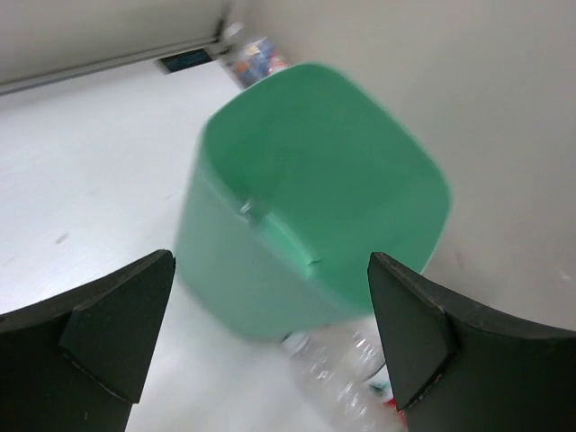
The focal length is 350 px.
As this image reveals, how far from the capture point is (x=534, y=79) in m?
0.424

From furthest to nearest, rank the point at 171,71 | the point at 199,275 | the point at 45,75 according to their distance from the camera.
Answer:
the point at 171,71, the point at 45,75, the point at 199,275

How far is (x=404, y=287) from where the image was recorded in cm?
10.6

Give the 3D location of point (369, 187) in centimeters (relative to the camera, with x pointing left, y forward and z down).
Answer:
(-10.5, 42.2, -3.8)

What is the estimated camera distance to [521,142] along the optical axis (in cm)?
46.6

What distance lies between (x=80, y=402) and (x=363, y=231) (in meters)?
0.396

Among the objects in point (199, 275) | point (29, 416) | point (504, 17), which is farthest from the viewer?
point (504, 17)

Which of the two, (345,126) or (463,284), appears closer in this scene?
(345,126)

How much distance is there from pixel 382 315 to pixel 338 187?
0.336 m

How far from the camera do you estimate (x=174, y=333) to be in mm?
428

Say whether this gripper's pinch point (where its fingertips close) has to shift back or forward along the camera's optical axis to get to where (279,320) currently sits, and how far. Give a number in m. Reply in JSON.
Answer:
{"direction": "forward", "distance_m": 0.182}

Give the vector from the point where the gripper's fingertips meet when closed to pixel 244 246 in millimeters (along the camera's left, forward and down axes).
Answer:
(22, 110, 3)

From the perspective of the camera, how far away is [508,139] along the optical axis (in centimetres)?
47.5

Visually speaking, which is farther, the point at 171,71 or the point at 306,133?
the point at 171,71

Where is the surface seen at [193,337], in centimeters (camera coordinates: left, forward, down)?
(10.9, 43.5, 14.5)

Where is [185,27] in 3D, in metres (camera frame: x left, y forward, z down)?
(0.169, 0.620, -0.340)

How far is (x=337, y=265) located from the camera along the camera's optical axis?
1.637 ft

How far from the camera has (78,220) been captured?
43.5 cm

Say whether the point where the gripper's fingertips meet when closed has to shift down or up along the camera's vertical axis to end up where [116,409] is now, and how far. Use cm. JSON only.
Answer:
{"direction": "down", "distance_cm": 3.8}

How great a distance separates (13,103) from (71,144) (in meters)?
0.089

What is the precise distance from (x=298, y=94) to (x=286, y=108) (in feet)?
0.067

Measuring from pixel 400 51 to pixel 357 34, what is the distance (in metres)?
0.078

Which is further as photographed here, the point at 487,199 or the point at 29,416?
the point at 487,199

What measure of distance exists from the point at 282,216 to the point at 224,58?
0.337 m

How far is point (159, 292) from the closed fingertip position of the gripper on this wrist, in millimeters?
45

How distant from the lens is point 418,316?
9.6 centimetres

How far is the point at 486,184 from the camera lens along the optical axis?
0.526 m
